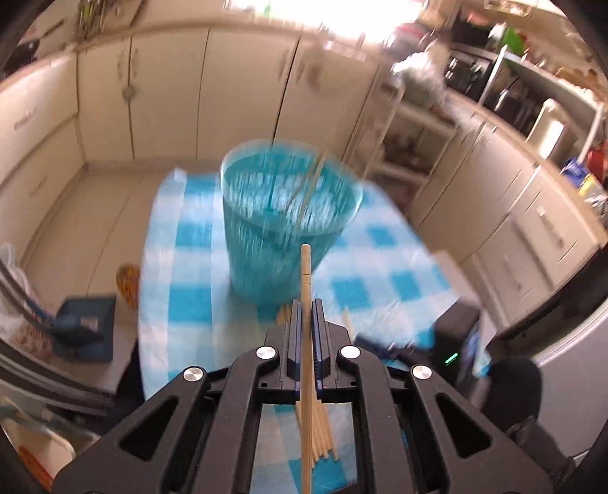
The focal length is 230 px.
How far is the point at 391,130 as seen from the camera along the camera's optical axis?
0.981m

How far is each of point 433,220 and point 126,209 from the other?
4.688ft

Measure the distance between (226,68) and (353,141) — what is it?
68.7cm

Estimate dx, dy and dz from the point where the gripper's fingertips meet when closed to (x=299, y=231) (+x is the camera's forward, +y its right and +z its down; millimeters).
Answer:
(45, -2, -47)

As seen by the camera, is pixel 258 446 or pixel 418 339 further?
pixel 418 339

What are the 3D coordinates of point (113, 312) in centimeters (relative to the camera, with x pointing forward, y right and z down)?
(55.3, -60.9, 21.2)

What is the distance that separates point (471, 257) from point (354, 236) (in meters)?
0.704

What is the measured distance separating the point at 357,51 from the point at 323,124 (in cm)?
39.9

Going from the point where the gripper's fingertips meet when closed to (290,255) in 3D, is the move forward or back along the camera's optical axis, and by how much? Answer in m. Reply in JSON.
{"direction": "forward", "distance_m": 0.069}

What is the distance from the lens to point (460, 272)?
0.698 metres

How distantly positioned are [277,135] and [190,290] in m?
0.932

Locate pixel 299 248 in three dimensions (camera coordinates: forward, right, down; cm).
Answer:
(19.4, -0.2, 0.1)

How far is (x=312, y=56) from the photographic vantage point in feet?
2.211

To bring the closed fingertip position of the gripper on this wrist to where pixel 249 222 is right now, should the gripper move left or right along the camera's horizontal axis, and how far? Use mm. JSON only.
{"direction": "left", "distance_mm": 41}

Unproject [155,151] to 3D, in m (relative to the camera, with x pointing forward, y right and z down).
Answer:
(0.946, -0.740, -0.483)

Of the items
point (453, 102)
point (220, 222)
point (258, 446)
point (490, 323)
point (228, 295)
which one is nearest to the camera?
point (258, 446)

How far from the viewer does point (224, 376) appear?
6.9cm

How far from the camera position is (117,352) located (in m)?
0.485

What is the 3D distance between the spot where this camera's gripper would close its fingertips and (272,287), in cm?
12.0

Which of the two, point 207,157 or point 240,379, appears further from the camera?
point 207,157

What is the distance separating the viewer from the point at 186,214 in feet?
1.123

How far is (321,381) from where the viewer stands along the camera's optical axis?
2.62 inches

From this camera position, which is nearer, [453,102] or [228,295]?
[228,295]

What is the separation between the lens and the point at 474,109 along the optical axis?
66.7 centimetres

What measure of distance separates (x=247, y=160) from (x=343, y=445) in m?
0.322

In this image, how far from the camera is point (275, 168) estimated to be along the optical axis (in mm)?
257

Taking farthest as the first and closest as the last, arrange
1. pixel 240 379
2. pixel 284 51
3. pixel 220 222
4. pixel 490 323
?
pixel 284 51, pixel 490 323, pixel 220 222, pixel 240 379
